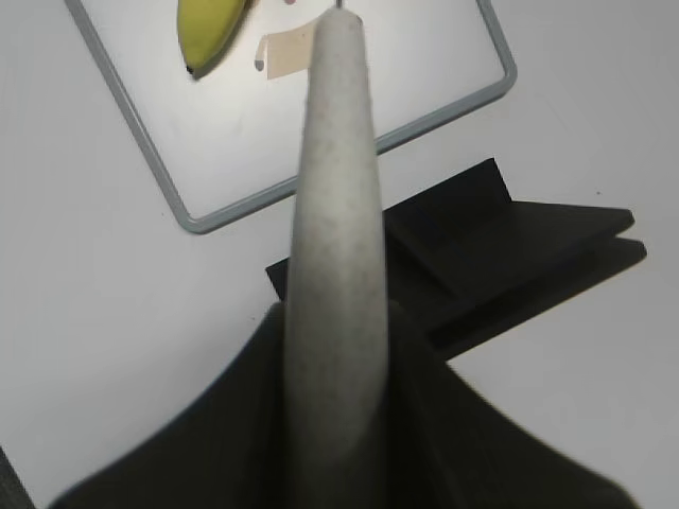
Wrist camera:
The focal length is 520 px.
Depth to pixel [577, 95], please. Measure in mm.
around 324mm
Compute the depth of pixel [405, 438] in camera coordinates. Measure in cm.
around 8cm
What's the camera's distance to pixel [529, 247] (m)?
around 0.23m
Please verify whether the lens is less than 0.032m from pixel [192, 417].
no
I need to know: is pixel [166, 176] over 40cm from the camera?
no
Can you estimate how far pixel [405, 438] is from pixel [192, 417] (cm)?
around 3cm
